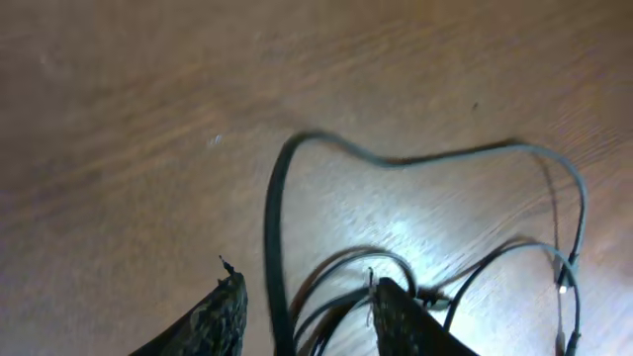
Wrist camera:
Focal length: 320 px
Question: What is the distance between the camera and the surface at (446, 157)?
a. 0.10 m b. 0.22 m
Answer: b. 0.22 m

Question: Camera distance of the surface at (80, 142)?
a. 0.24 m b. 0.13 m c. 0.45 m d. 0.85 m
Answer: b. 0.13 m

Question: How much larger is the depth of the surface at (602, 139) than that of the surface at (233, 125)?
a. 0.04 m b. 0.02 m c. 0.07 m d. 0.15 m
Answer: d. 0.15 m

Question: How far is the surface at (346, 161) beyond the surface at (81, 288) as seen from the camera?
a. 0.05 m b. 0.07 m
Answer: a. 0.05 m

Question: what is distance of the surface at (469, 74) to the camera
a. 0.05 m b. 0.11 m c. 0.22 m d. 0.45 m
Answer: c. 0.22 m

